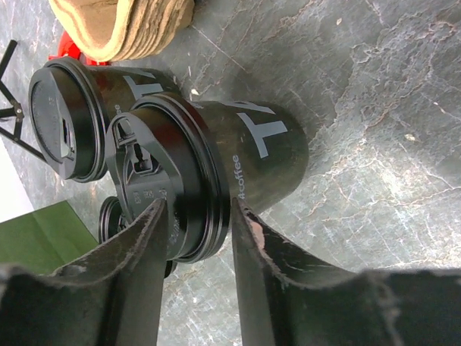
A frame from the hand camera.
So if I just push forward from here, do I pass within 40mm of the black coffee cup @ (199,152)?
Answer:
Yes
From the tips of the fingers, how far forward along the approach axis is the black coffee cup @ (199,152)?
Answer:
Close to 0.015m.
